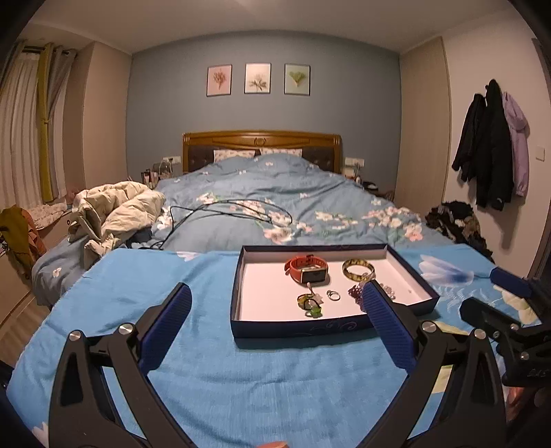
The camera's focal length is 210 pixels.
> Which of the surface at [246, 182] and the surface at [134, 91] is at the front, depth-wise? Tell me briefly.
Should be the surface at [246, 182].
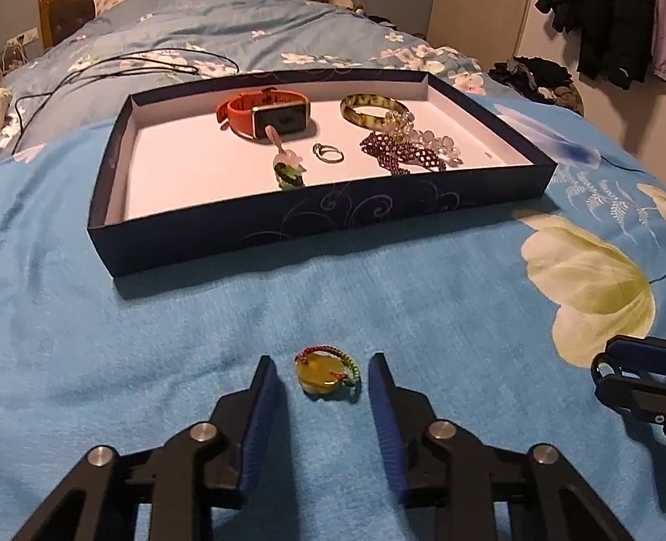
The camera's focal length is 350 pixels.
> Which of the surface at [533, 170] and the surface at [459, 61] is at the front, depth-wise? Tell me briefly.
Should be the surface at [533, 170].
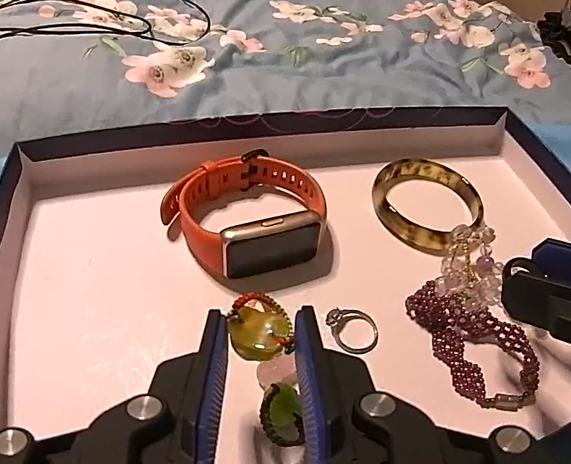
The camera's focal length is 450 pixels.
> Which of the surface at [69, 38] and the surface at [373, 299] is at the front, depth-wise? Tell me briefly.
Should be the surface at [373, 299].
